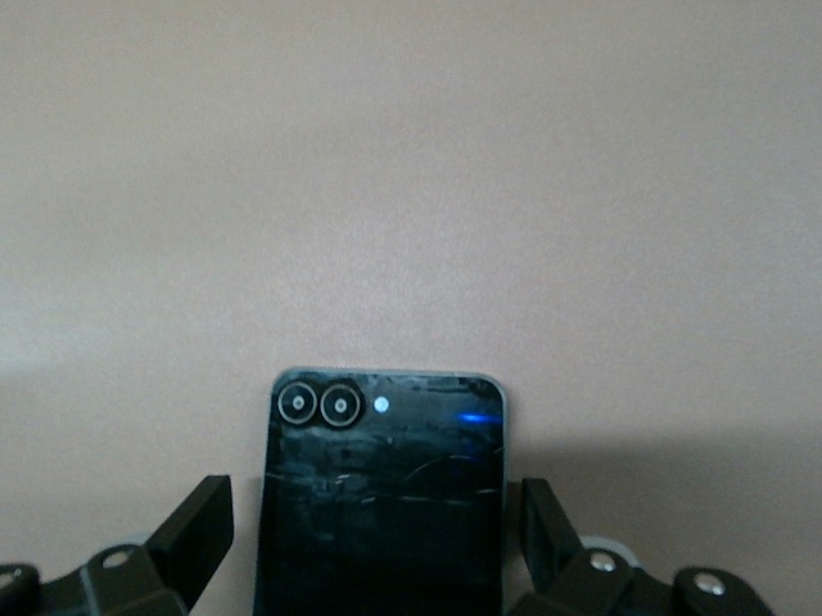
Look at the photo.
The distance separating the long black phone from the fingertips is 1.8 centimetres.
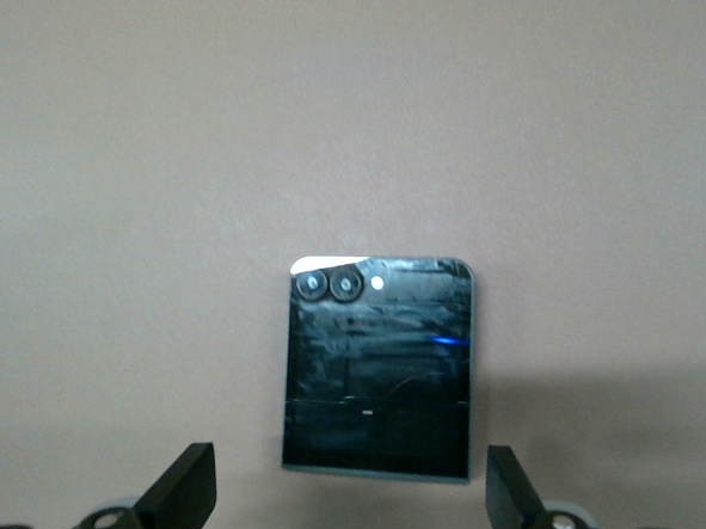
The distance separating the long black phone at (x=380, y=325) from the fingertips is 4.9 centimetres.
